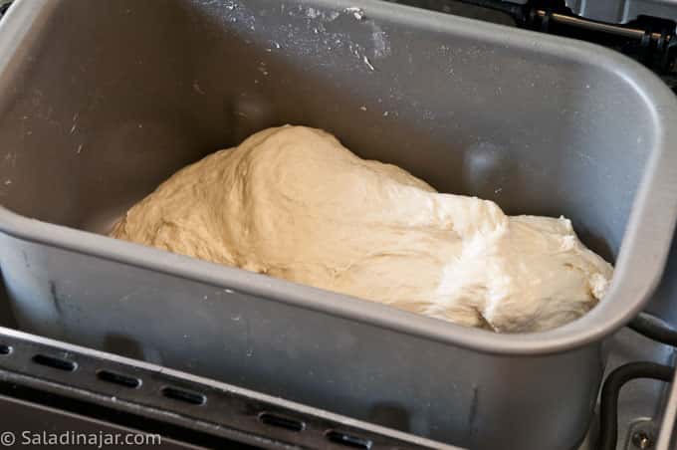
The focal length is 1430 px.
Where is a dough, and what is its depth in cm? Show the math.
Location: (370, 233)
Endpoints: (159, 189), (605, 289)
Span in the image = √((605 − 159)² + (289 − 189)²) = 457 px
True span ≈ 16.9 cm
Depth = focal length × true span ÷ span in the image = 1430 × 16.9 ÷ 457 = 52.9 cm
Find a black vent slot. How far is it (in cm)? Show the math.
Location: (282, 421)
Endpoints: (259, 416), (305, 427)
Span in the image = √((305 − 259)² + (427 − 416)²) = 47 px
True span ≈ 1.5 cm
Depth = focal length × true span ÷ span in the image = 1430 × 1.5 ÷ 47 = 45.6 cm
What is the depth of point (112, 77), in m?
0.55
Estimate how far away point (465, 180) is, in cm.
56.2
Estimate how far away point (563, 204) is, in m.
0.54
